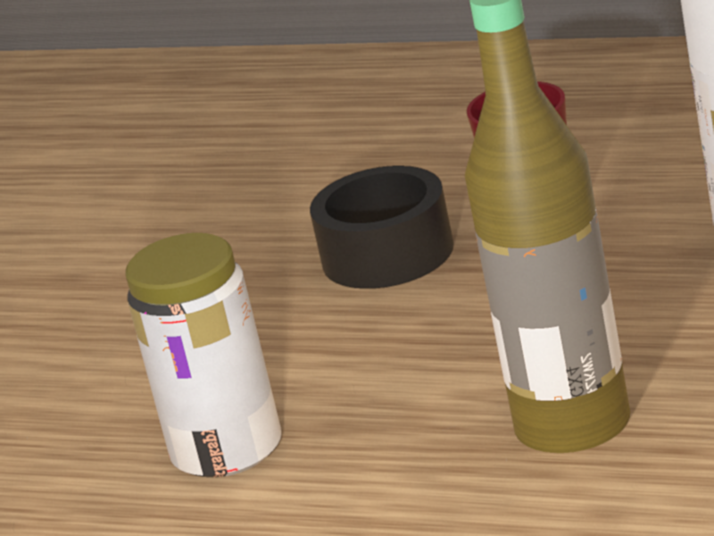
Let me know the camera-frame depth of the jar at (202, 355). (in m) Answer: 1.68 metres
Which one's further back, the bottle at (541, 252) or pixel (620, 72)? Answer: pixel (620, 72)
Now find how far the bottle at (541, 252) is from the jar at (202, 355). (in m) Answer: 0.23 metres
